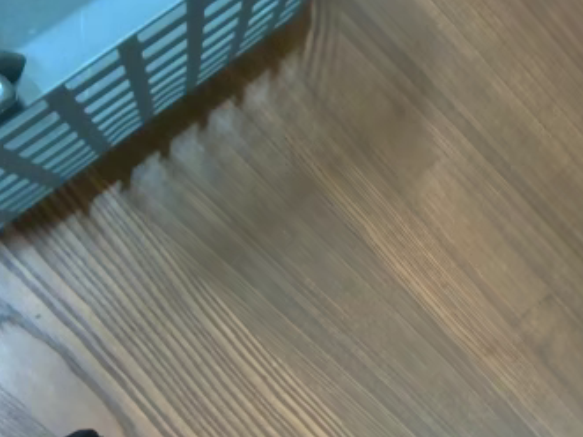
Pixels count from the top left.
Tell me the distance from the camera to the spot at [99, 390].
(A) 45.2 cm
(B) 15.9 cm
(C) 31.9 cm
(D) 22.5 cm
(A) 45.2 cm
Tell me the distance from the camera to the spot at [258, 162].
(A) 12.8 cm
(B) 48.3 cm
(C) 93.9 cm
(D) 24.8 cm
(B) 48.3 cm
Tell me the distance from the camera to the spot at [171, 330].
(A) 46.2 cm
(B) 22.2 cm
(A) 46.2 cm
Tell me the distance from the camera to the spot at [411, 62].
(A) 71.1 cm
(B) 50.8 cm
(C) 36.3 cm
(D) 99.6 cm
(B) 50.8 cm
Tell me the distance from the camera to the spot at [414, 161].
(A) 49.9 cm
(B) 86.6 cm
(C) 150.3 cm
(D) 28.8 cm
(A) 49.9 cm
